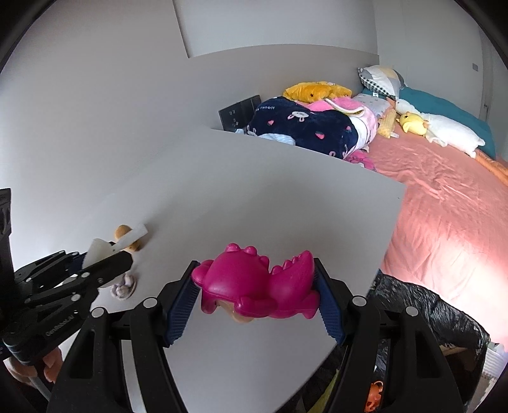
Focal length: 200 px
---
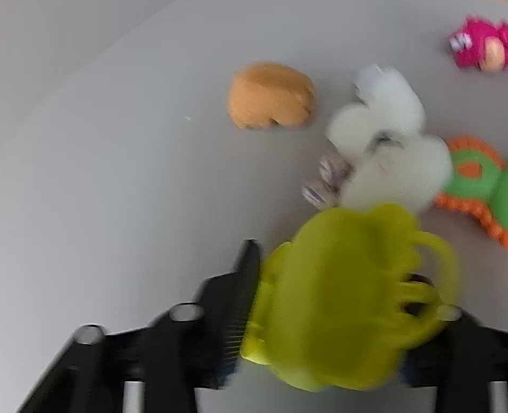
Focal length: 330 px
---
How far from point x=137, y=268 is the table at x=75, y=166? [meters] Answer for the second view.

0.095

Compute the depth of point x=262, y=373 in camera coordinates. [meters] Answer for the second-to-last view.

0.124

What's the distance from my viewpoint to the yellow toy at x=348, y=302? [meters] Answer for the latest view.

0.075

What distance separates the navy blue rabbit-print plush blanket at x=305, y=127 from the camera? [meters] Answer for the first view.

0.427

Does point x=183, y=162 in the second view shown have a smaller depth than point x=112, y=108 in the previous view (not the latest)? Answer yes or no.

Yes

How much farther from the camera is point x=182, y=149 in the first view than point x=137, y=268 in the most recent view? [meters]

0.300

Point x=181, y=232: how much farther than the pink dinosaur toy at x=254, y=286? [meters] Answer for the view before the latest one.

0.164

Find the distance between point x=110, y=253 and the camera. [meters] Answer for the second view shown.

0.153

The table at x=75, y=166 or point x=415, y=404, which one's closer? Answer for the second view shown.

point x=415, y=404

